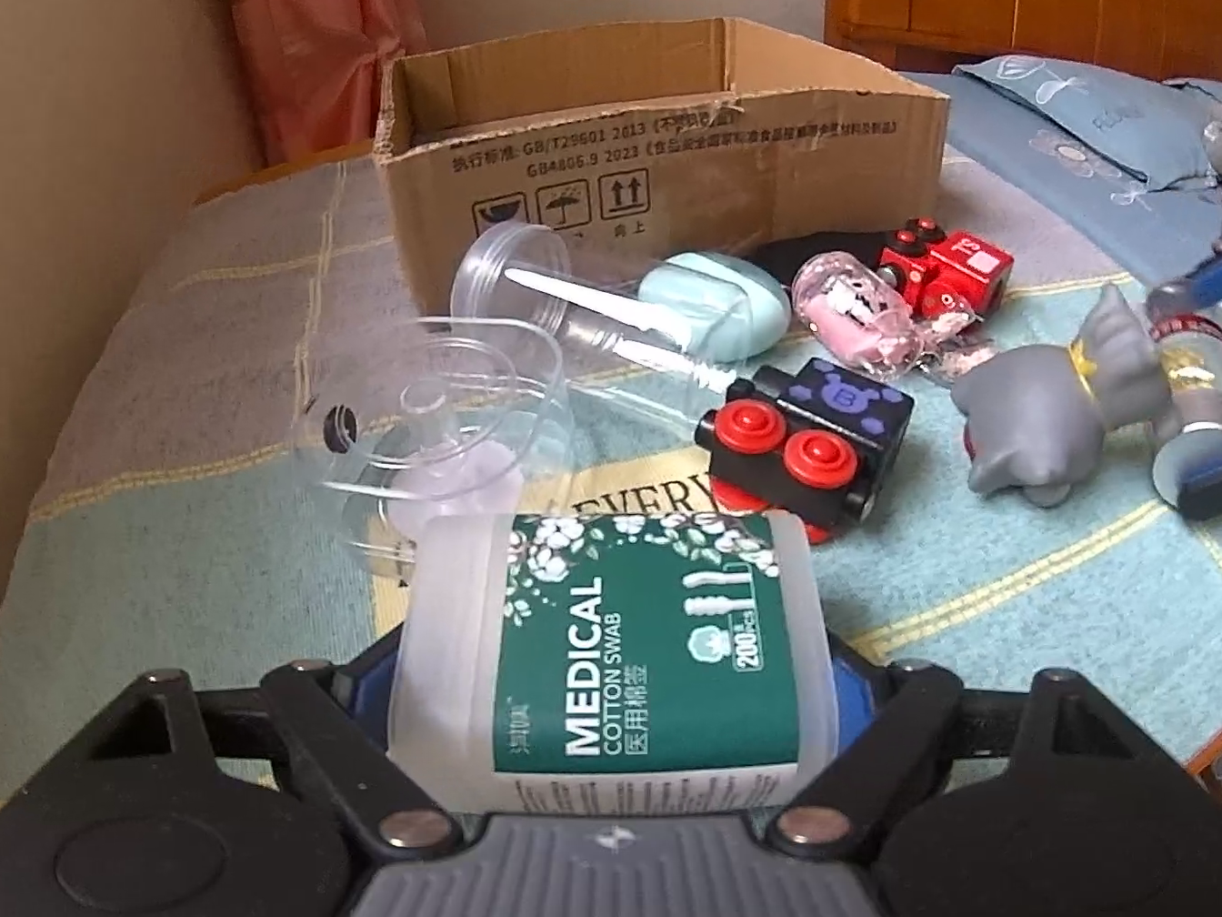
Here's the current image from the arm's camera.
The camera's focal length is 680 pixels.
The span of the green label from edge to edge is 5 centimeters.
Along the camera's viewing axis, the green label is 12 centimeters out.
